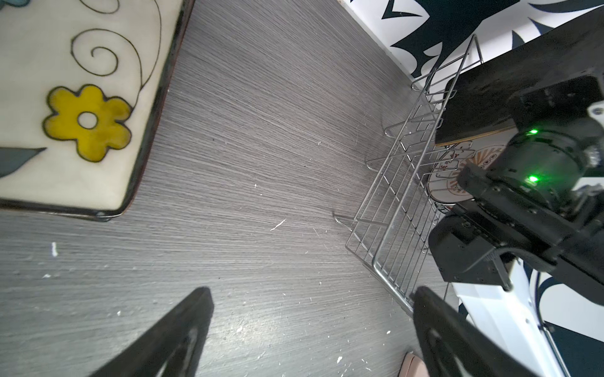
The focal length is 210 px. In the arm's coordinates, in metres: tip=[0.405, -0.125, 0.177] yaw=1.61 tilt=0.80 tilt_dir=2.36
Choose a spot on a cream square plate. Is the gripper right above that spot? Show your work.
Cream square plate: pixel (82, 97)
Where the gripper would land: (214, 237)
Offset right in the image ≈ -0.097 m
Offset up in the image ≈ 0.109 m
Image right, in the arm's axes = (cos(yaw), sin(yaw)) = (cos(1.61), sin(1.61)) = (-0.039, 0.999)
Image up, in the arm's axes = (-sin(yaw), cos(yaw)) = (-0.999, -0.039)
Move = offset right × image right + offset up × image up = -0.097 × (-0.039, 0.999) + 0.109 × (-0.999, -0.039) = (-0.105, -0.101) m
New position = tip + move = (0.405, -0.125) + (-0.105, -0.101) = (0.300, -0.226) m
Distance to move = √((-0.105)² + (-0.101)²) = 0.146 m
Lined up (within 0.02 m)? 0.146 ≥ 0.02, so no
